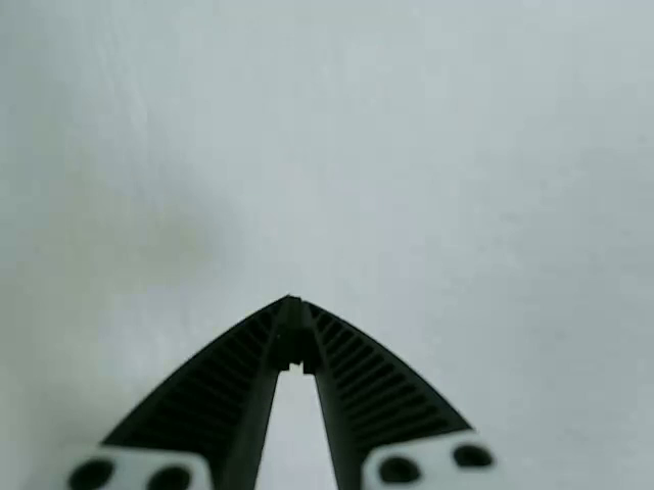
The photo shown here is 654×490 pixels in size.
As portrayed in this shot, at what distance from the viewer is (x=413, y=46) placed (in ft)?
0.61

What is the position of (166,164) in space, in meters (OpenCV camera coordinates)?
(-0.068, -0.035, 0.196)

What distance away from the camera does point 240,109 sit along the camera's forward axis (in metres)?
0.19

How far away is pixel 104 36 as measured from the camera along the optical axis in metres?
0.19

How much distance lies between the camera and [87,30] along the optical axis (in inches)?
7.53

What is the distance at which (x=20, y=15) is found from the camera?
19.2 centimetres

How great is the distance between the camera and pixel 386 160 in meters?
0.19

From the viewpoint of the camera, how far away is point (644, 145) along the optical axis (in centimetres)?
18.3

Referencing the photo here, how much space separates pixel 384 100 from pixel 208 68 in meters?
0.07

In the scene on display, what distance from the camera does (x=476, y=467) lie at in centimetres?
7.7

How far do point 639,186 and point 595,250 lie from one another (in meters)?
0.03

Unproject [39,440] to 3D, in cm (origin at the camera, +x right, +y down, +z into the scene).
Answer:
(-13.0, 8.7, 20.8)

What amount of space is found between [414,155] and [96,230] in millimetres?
139

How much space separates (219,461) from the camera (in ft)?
0.25

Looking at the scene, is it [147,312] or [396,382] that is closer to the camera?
[396,382]

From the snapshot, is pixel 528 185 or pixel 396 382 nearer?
pixel 396 382

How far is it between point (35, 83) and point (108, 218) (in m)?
0.06

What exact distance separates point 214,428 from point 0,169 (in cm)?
17.9

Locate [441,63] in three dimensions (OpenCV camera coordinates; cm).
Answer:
(4.6, -7.3, 18.5)

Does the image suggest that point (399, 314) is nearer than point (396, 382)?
No

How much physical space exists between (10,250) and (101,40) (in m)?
0.10
